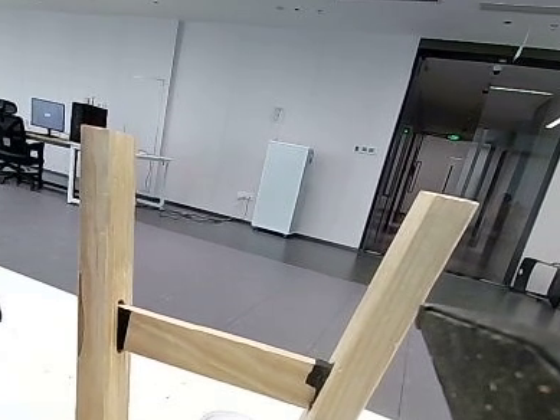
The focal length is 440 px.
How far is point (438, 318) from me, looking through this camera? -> 0.090 meters
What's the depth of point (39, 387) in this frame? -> 0.340 meters
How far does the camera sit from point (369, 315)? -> 0.195 meters
